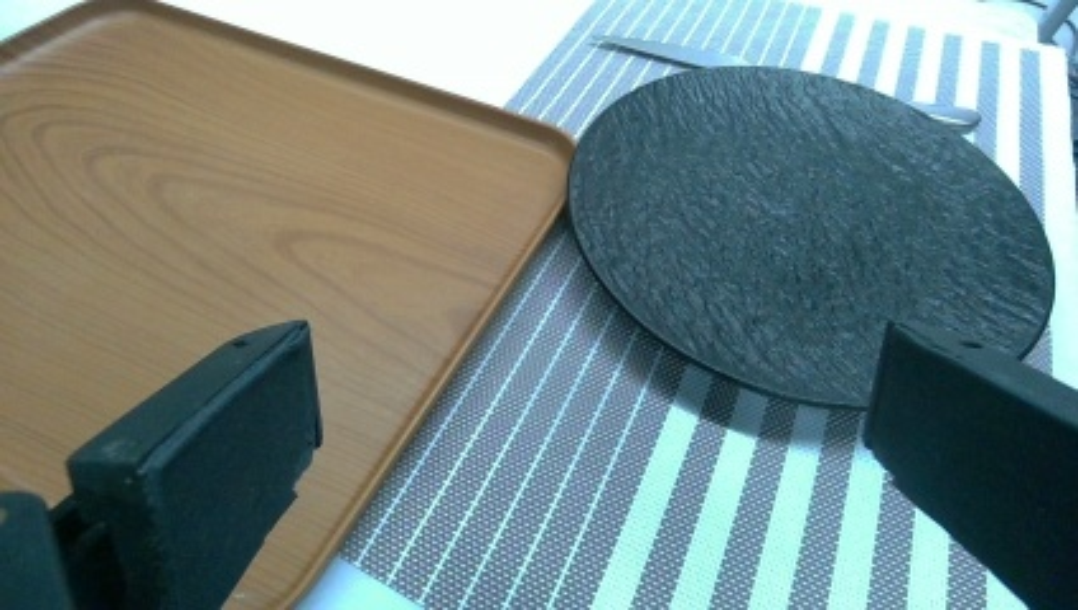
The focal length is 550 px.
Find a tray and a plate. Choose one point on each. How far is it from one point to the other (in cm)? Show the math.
Tray: pixel (230, 202), depth ≈ 27.9 cm
Plate: pixel (812, 217), depth ≈ 26.2 cm
Offset across the image ≈ 28.7 cm
Depth offset = 27.9 − 26.2 = 1.7 cm
Straight-line distance = √(offset across the image² + depth offset²) = √(28.7² + 1.7²) = 28.8 cm
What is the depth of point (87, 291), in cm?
24.7
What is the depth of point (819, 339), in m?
0.22
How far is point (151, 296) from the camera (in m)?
0.25
